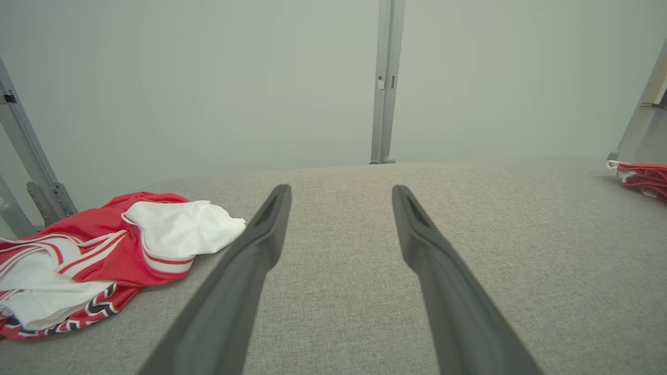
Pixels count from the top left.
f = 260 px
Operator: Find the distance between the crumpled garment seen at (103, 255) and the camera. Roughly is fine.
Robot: 10 in from the camera.
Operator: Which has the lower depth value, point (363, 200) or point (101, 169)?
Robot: Should be point (363, 200).
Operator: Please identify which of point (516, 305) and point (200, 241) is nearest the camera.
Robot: That's point (516, 305).
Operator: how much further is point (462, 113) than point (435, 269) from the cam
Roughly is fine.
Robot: 30 in behind.
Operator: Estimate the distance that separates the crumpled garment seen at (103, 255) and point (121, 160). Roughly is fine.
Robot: Looks like 26 in.
